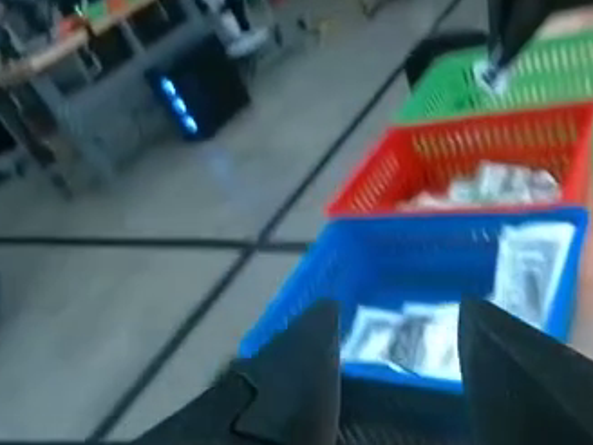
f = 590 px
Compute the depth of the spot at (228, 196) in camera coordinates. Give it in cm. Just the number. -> 279
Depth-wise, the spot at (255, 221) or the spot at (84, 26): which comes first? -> spot at (255, 221)
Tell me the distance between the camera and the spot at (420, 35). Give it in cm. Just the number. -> 350
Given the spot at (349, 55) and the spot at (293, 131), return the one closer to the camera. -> spot at (293, 131)
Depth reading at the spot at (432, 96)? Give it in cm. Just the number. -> 48
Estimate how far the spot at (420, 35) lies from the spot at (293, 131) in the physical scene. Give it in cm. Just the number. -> 107
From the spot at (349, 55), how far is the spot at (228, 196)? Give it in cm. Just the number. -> 150
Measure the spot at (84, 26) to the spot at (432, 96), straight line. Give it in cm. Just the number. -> 310
